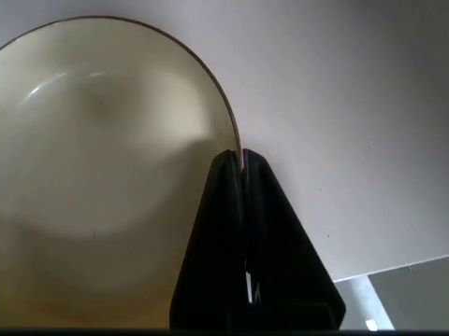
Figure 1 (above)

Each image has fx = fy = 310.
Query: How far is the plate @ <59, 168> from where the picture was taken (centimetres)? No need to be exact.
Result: The camera is 16 centimeters from the plate @ <59, 168>.
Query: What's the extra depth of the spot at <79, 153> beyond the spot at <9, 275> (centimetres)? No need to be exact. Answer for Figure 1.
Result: Around 2 centimeters, I think.
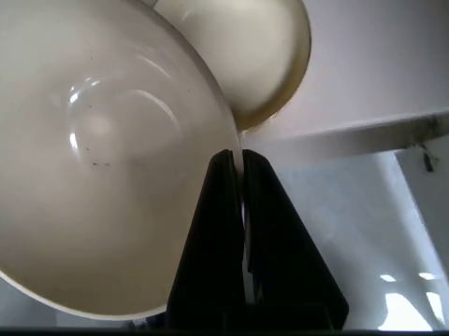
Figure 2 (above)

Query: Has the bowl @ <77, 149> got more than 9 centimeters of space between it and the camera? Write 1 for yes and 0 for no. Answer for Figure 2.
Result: 1
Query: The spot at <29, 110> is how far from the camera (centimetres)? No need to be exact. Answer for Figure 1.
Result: The spot at <29, 110> sits about 16 centimeters away.
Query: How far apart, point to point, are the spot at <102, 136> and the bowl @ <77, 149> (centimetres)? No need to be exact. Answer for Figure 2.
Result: 2 centimeters or so.
